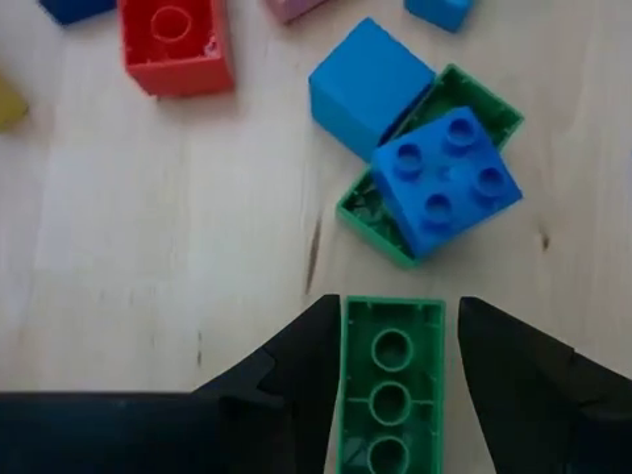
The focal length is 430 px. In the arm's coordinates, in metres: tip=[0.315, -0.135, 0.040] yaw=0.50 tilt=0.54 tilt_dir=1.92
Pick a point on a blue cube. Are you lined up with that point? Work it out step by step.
Blue cube: pixel (366, 100)
Spot straight below the gripper: (375, 316)
Offset right in the image ~ -0.005 m
Offset up in the image ~ 0.066 m
Image right, in the arm's axes = (cos(yaw), sin(yaw)) = (cos(0.50), sin(0.50)) = (0.878, 0.479)
Image up, in the arm's axes = (-sin(yaw), cos(yaw)) = (-0.479, 0.878)
Move = offset right * image right + offset up * image up = -0.005 * (0.878, 0.479) + 0.066 * (-0.479, 0.878) = (-0.036, 0.056) m
New position = tip + move = (0.315, -0.135) + (-0.036, 0.056) = (0.279, -0.079) m
Distance to move = sqrt((-0.036)**2 + 0.056**2) = 0.067 m
Lined up (within 0.02 m)? 0.067 >= 0.02, so no
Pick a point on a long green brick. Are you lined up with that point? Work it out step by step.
Long green brick: pixel (390, 382)
Spot straight below the gripper: (375, 316)
Offset right in the image ~ 0.004 m
Offset up in the image ~ -0.020 m
Image right, in the arm's axes = (cos(yaw), sin(yaw)) = (cos(0.50), sin(0.50)) = (0.878, 0.479)
Image up, in the arm's axes = (-sin(yaw), cos(yaw)) = (-0.479, 0.878)
Move = offset right * image right + offset up * image up = 0.004 * (0.878, 0.479) + (-0.020) * (-0.479, 0.878) = (0.013, -0.016) m
New position = tip + move = (0.315, -0.135) + (0.013, -0.016) = (0.328, -0.151) m
Distance to move = sqrt(0.013**2 + (-0.016)**2) = 0.021 m
Lined up (within 0.02 m)? 0.021 >= 0.02, so no
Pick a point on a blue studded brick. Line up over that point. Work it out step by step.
Blue studded brick: pixel (447, 178)
Spot straight below the gripper: (375, 316)
Offset right in the image ~ 0.016 m
Offset up in the image ~ 0.037 m
Image right, in the arm's axes = (cos(yaw), sin(yaw)) = (cos(0.50), sin(0.50)) = (0.878, 0.479)
Image up, in the arm's axes = (-sin(yaw), cos(yaw)) = (-0.479, 0.878)
Move = offset right * image right + offset up * image up = 0.016 * (0.878, 0.479) + 0.037 * (-0.479, 0.878) = (-0.004, 0.040) m
New position = tip + move = (0.315, -0.135) + (-0.004, 0.040) = (0.311, -0.095) m
Distance to move = sqrt((-0.004)**2 + 0.040**2) = 0.040 m
Lined up to begin with (within 0.02 m)? 0.040 >= 0.02, so no
